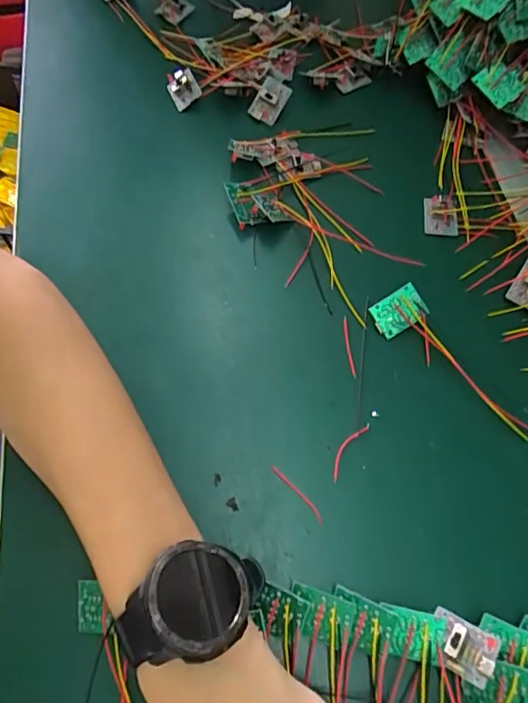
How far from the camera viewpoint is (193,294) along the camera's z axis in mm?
376

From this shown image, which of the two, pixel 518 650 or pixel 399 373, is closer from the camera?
pixel 518 650

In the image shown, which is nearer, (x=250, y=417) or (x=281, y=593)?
(x=281, y=593)

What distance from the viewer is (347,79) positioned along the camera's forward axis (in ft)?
1.598

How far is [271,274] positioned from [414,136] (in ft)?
0.640

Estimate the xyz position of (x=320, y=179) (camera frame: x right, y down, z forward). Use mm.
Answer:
(48, -146, 434)

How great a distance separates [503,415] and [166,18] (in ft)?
1.615

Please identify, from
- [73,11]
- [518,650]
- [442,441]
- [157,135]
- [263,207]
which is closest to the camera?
[518,650]

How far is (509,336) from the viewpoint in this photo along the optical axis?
359 mm

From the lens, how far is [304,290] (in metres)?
0.380

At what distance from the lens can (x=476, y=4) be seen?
413 mm

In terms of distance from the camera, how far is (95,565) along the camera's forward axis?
9.33 inches

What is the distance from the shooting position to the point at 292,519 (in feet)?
1.006

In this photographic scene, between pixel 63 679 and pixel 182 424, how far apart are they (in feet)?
0.491

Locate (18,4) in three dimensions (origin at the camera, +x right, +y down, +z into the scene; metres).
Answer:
(-0.555, -0.783, 1.160)

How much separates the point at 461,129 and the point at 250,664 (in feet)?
1.460

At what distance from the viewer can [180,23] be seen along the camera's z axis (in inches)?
20.59

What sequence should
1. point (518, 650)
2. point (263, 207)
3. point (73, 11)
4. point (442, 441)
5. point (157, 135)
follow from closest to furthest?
point (518, 650) < point (442, 441) < point (263, 207) < point (157, 135) < point (73, 11)

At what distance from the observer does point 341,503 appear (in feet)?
1.028

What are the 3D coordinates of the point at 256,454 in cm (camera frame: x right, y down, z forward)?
(-0.5, 6.5, 32.5)

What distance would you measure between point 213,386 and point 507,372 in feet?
0.666

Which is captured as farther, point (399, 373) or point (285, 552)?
point (399, 373)

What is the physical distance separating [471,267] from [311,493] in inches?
8.41
